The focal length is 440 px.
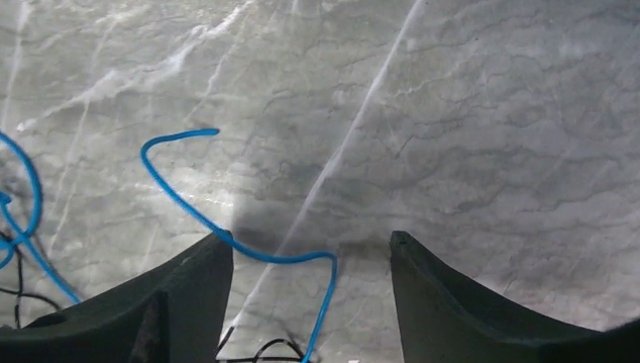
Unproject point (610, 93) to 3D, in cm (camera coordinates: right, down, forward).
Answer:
(8.7, -2.6, 12.8)

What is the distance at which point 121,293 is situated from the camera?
9.0cm

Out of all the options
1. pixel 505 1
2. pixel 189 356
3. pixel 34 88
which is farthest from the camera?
pixel 34 88

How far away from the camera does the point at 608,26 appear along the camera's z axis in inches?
4.81

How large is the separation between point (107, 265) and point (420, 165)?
0.401ft

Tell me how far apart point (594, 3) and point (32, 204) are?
0.196 meters

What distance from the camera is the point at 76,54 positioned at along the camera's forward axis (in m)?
0.140

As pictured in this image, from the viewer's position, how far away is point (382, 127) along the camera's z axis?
0.139m

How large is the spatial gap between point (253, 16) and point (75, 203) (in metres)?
0.094

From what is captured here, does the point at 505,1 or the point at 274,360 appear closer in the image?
the point at 505,1

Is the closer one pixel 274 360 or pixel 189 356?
pixel 189 356

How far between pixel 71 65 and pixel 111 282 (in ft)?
0.269

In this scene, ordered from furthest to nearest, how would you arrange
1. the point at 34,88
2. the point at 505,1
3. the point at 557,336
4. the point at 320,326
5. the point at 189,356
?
the point at 320,326 > the point at 34,88 > the point at 505,1 > the point at 189,356 > the point at 557,336

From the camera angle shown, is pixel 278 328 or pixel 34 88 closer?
pixel 34 88

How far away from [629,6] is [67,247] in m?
0.202

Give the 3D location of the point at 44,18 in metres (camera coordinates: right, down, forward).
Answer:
(-0.086, -0.051, 0.137)

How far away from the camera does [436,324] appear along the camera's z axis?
3.31 inches

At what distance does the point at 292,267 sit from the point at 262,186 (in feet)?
0.107

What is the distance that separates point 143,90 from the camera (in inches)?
5.58

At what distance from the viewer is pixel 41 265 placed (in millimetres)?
169

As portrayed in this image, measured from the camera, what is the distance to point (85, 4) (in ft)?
0.439

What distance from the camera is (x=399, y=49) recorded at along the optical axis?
13.0 cm

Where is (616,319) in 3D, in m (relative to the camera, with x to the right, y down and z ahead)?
(0.107, 0.050, 0.155)
